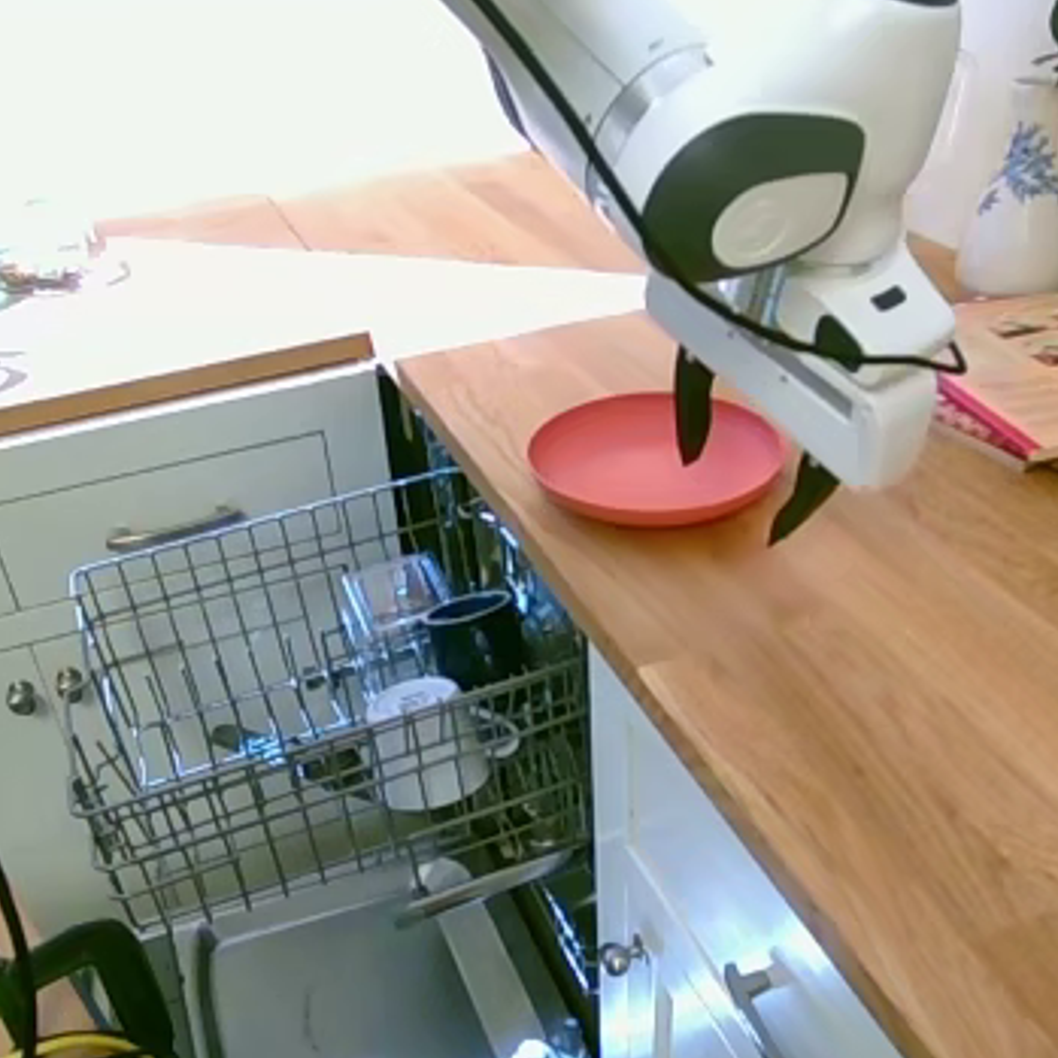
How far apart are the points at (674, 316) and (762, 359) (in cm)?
7.4
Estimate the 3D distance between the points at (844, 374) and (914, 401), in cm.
3.9
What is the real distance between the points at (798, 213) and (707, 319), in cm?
17.5
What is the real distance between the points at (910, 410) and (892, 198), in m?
0.11
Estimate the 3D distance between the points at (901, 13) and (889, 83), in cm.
2.9
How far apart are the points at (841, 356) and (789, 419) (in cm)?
8.0
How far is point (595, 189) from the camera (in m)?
0.53
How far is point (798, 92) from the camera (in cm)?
49.3
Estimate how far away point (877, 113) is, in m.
0.52
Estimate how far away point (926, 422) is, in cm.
62.3
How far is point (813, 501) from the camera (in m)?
0.71
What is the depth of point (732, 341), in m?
0.68
